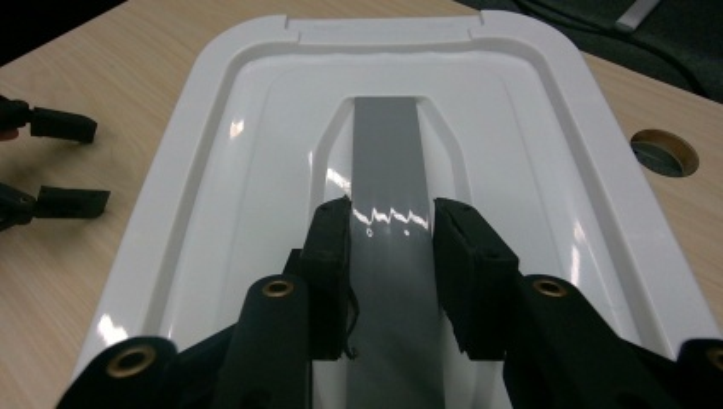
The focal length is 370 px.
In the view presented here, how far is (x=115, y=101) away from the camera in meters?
0.343

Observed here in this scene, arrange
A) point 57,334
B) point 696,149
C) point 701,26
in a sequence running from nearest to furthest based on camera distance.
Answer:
1. point 57,334
2. point 696,149
3. point 701,26

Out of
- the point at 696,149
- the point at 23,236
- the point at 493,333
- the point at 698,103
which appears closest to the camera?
the point at 493,333

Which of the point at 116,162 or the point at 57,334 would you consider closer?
the point at 57,334

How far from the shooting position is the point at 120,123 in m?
0.328

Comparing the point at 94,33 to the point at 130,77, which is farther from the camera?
the point at 94,33

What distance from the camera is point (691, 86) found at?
1.211m

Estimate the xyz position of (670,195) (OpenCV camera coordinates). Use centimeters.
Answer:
(23.3, -0.7, 27.6)

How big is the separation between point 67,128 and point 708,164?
51.1 centimetres

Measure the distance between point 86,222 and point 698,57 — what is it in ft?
5.877

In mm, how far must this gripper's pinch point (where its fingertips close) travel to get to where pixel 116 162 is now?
289

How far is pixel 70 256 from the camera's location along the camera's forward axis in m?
0.263

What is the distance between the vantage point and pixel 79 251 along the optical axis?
26.5 centimetres

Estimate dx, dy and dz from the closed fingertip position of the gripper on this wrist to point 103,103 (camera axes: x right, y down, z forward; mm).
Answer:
(-249, -101, 230)

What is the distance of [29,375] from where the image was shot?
22.3 centimetres

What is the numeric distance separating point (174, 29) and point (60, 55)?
0.116m

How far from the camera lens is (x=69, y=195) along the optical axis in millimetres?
252

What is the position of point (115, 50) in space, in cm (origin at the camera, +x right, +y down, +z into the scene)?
(-25.5, -16.0, 38.2)

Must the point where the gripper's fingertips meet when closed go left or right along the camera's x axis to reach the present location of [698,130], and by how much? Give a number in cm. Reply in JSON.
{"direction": "right", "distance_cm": 27.3}

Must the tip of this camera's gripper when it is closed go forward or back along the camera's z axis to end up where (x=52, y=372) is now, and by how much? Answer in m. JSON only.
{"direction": "forward", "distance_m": 0.111}

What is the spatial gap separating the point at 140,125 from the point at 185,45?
0.111 m

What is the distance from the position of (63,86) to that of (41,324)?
23.9cm

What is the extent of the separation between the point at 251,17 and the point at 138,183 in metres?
0.225

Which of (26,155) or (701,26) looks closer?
(26,155)

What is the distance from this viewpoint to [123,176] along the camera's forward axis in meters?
0.298

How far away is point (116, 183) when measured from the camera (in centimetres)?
29.5

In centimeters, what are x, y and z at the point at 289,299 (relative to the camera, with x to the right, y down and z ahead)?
(-1.3, 1.7, 6.6)
